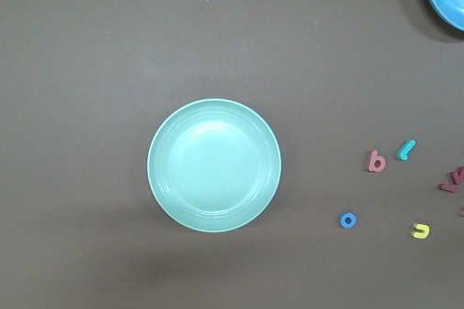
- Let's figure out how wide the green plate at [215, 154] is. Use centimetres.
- I'd estimate 19.7 centimetres.
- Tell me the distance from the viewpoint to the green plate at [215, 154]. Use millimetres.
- It's about 538 millimetres away.
